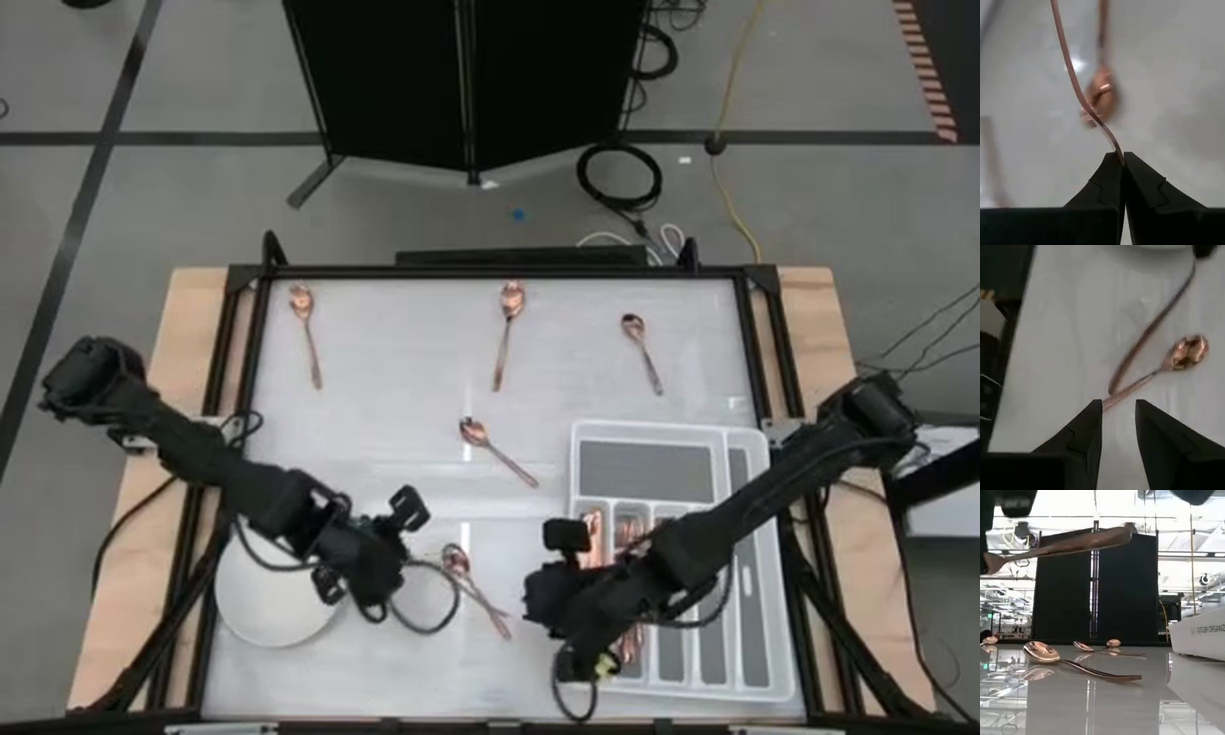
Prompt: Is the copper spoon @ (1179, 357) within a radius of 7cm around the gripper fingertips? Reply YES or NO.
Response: NO

